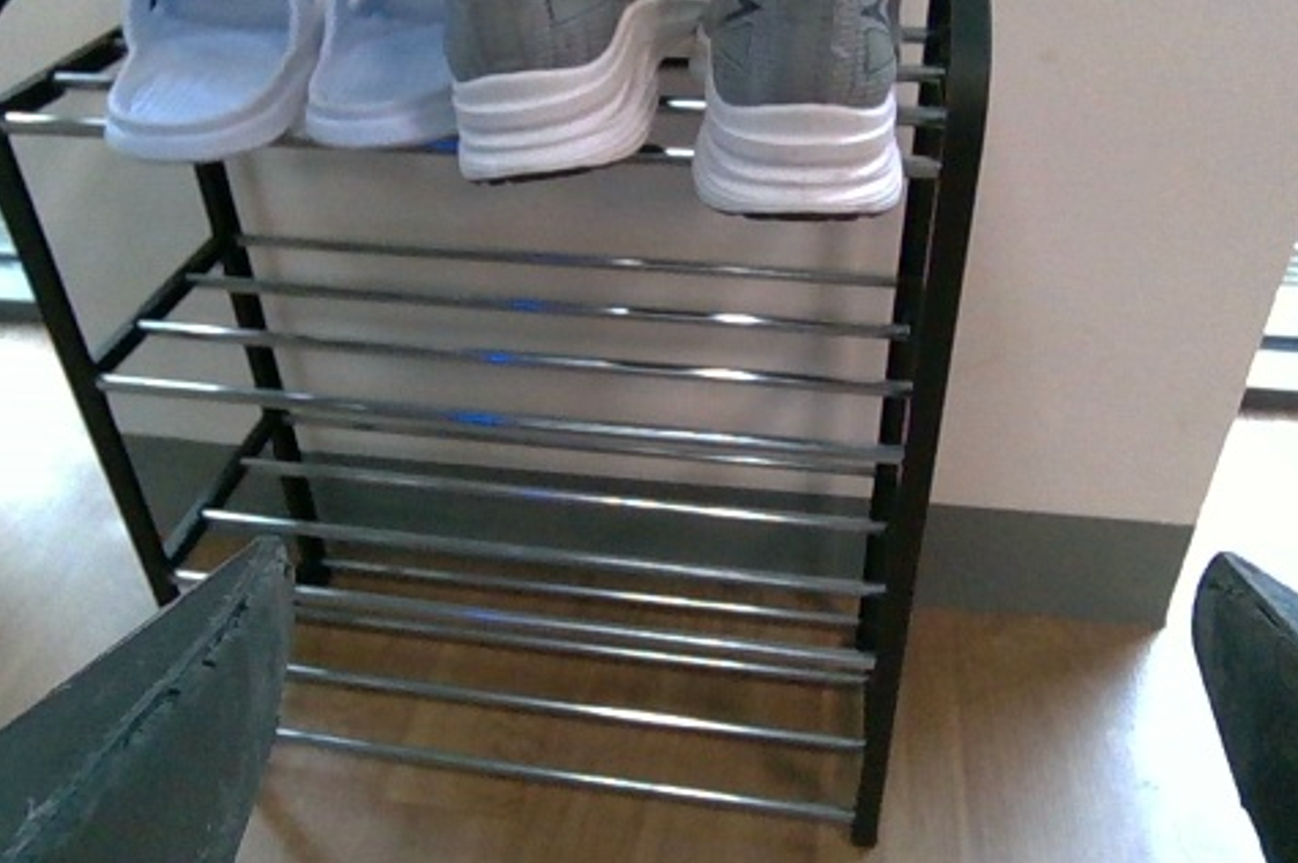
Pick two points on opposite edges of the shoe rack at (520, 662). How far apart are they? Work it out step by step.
Actual size ≈ 50.9 cm
Edges: (25, 269), (943, 396)
Apparent size = √((943 - 25)² + (396 - 269)²) = 927 px
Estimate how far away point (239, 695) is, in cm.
8.7
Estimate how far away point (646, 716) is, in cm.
84.5
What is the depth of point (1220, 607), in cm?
9.6
